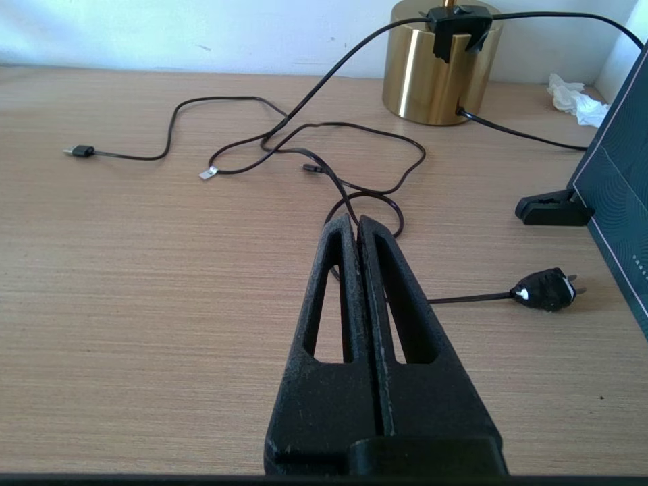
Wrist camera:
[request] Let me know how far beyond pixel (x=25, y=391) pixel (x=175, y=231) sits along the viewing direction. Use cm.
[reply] 10.1
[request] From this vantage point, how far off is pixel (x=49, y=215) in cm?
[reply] 39.4
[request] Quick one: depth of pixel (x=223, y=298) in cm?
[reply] 33.6
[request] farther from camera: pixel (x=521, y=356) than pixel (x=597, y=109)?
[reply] no
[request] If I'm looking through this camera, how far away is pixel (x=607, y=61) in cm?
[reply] 55.9
